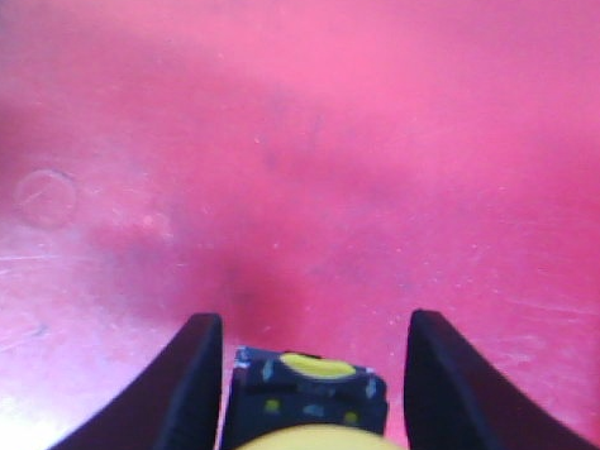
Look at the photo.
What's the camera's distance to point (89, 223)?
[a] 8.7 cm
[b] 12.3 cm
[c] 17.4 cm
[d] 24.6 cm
c
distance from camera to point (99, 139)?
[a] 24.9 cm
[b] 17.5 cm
b
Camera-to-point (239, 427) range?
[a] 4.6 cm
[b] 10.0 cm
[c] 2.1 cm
b
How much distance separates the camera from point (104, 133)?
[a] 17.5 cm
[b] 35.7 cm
a
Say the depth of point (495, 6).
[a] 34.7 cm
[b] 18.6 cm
b
